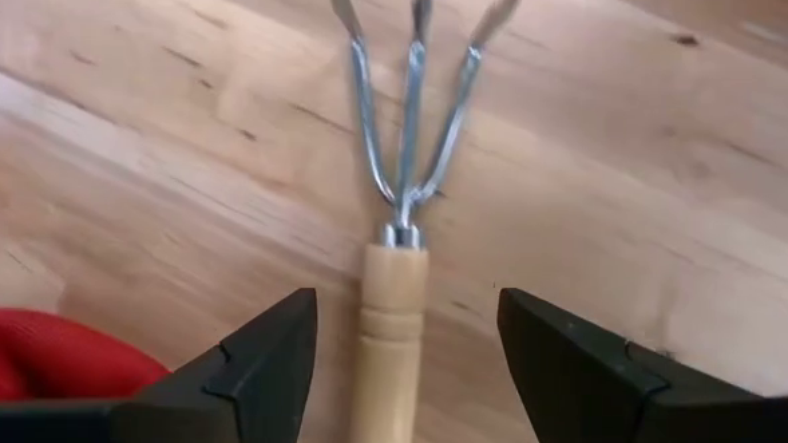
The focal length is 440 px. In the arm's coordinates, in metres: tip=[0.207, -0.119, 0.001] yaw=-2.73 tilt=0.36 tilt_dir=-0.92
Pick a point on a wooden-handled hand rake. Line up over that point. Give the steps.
Wooden-handled hand rake: at (398, 256)
Going straight down, the gripper lands at: (416, 297)
Error right in the image ≈ -0.006 m
Error up in the image ≈ 0.011 m
Image right, in the arm's axes = (cos(yaw), sin(yaw)) = (cos(-2.73), sin(-2.73)) = (-0.916, -0.400)
Image up, in the arm's axes = (-sin(yaw), cos(yaw)) = (0.400, -0.916)
Move = error right * image right + error up * image up = -0.006 * (-0.916, -0.400) + 0.011 * (0.400, -0.916) = (0.010, -0.008) m
New position = tip + move = (0.207, -0.119) + (0.010, -0.008) = (0.217, -0.127) m
Length of the move = sqrt(0.010^2 + (-0.008)^2) = 0.013 m
Lined up before moving (within 0.02 m)? 0.013 < 0.02, so yes
